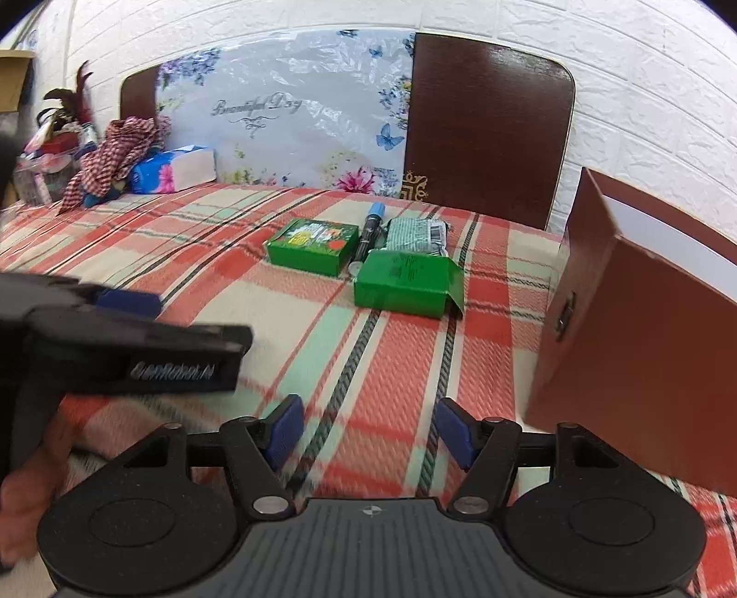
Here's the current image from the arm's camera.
Not the length, the width: how wide is the printed green box at pixel (313,246)?
=> roughly 6.9 cm
Please tell me whether the blue cap or the printed green box at pixel (313,246) is farther from the camera.
=> The blue cap is deeper.
What is the distance between the blue cap at pixel (376,209) and the printed green box at pixel (313,246), measured point to point?
=> It's about 11.5 cm.
What depth would a depth sensor at the camera report for the brown cardboard box at pixel (645,322)?
=> About 8.9 cm from the camera.
nearer the camera? the plain green box at pixel (406,281) or the green foil packet
=> The plain green box sits closer.
